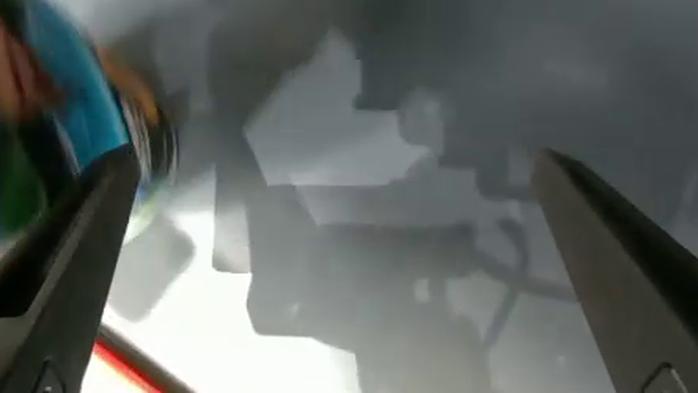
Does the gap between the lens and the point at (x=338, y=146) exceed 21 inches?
no
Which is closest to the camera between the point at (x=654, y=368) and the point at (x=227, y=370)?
the point at (x=654, y=368)
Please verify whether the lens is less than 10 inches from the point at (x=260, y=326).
yes
